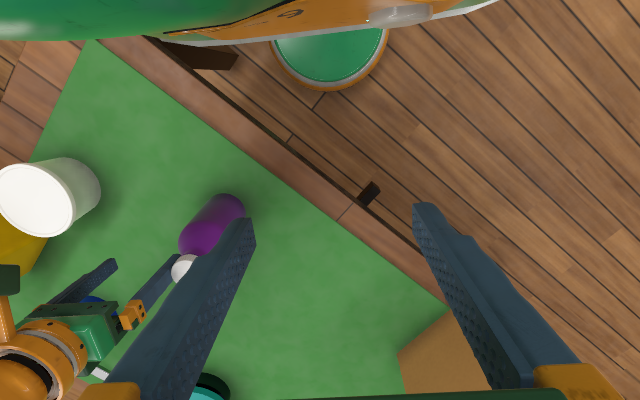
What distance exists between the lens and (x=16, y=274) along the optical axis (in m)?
0.262

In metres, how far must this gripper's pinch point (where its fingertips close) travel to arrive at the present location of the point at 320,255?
0.470

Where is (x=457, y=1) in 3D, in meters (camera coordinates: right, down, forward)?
(0.066, -0.096, 0.157)

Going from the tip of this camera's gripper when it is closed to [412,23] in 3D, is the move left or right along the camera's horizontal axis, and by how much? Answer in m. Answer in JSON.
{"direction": "right", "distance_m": 0.041}

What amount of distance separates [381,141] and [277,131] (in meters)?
0.426

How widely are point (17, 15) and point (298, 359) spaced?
755mm

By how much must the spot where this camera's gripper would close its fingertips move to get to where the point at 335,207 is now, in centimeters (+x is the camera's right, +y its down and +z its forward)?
(2.2, 0.1, 43.0)

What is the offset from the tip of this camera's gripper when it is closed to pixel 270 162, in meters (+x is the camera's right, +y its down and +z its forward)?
(-0.093, -0.079, 0.403)

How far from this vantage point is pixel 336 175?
1.387 meters

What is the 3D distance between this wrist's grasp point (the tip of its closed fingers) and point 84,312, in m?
0.282

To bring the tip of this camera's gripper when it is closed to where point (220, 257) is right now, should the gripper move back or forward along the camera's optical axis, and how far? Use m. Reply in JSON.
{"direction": "back", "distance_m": 0.037}

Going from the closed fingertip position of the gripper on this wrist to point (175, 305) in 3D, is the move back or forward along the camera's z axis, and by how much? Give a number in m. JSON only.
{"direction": "back", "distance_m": 0.064}

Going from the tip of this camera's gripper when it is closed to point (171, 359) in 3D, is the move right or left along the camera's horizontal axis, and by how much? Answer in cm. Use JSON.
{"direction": "left", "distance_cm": 4.4}

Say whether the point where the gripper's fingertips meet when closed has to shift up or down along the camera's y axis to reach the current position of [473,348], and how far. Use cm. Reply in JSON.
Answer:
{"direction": "down", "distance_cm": 3.0}

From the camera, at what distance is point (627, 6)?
113.4cm

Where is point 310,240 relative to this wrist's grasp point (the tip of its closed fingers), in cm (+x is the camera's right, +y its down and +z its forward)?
(-2.4, 6.4, 44.9)

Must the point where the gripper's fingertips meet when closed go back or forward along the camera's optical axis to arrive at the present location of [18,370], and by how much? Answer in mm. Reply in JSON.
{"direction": "forward", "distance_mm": 77}

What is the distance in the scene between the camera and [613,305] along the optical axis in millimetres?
1577

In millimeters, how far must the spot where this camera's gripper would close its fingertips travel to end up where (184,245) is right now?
332

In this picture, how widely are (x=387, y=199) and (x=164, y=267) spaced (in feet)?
3.727
